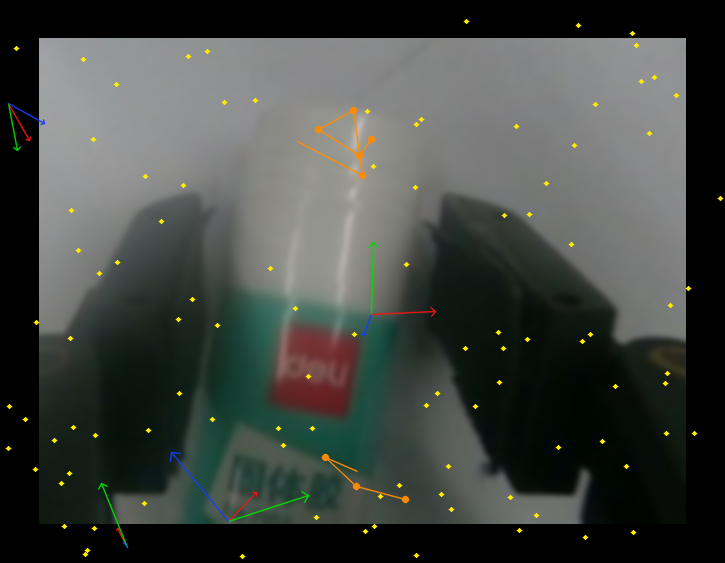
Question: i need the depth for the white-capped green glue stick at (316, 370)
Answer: 8.4 cm

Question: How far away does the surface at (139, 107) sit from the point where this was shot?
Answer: 10.8 cm

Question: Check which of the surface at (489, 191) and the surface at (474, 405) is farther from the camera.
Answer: the surface at (489, 191)

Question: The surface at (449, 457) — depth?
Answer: 11.3 cm

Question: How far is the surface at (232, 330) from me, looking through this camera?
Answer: 8.5 cm

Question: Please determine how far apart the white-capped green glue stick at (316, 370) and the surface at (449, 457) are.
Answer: 3.9 cm

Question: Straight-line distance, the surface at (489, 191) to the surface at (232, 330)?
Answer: 5.3 cm

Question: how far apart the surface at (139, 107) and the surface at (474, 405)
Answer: 7.1 cm

